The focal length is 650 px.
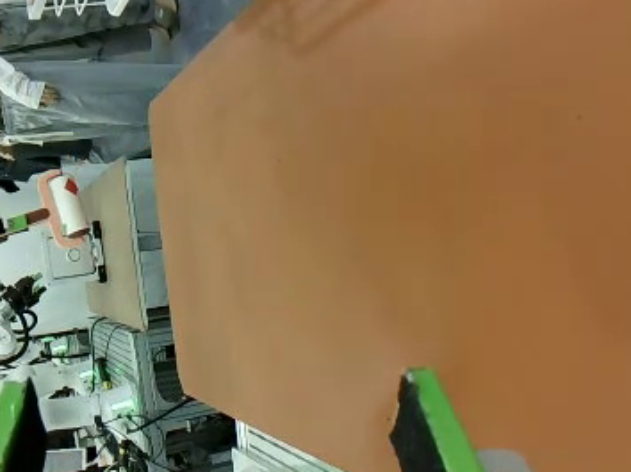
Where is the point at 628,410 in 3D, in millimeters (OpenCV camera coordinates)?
(218, 118, 398)

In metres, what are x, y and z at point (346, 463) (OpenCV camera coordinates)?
(0.042, 0.274, 0.747)

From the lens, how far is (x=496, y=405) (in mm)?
518

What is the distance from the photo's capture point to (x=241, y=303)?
0.996 m

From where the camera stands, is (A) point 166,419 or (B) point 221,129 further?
(A) point 166,419

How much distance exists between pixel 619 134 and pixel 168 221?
3.465 feet

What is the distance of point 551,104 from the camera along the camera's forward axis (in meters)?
0.438

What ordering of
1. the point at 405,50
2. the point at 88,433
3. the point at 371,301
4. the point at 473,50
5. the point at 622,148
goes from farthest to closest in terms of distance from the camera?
the point at 88,433 > the point at 371,301 > the point at 405,50 > the point at 473,50 > the point at 622,148

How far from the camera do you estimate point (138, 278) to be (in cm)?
186.1

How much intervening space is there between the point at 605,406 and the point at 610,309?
0.230ft

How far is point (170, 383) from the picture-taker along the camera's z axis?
79.39 inches

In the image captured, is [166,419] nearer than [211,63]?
No

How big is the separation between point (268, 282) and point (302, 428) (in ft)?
0.688

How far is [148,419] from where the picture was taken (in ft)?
6.285

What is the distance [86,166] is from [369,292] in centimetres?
187.7

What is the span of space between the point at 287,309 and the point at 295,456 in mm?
324

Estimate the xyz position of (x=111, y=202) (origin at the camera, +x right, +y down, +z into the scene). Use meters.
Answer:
(-0.662, -0.111, 2.028)

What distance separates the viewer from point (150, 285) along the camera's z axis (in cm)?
188.8

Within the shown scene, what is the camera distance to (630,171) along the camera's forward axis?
38.6 cm

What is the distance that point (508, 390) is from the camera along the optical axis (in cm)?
50.4

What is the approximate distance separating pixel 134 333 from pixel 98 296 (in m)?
0.467

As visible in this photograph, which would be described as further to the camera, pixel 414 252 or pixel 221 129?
pixel 221 129

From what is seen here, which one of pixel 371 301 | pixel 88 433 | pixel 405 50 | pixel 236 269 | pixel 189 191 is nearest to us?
pixel 405 50
